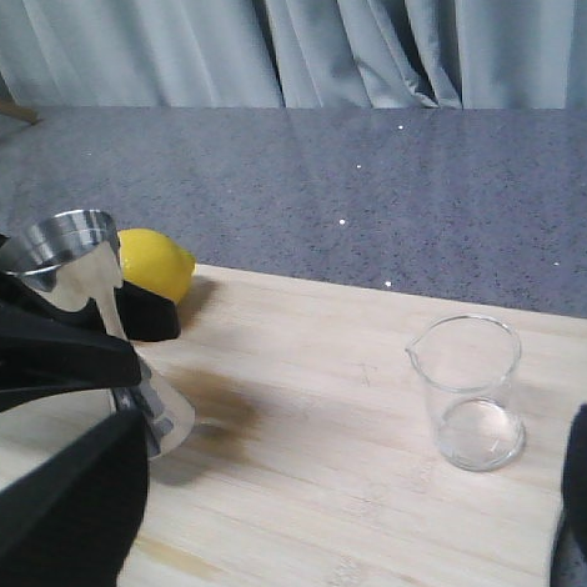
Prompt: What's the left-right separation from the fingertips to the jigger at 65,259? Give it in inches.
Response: Maybe 5.0 inches to the left.

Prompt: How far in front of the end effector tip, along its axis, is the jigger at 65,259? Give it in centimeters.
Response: 15.2 centimeters from the fingertips.

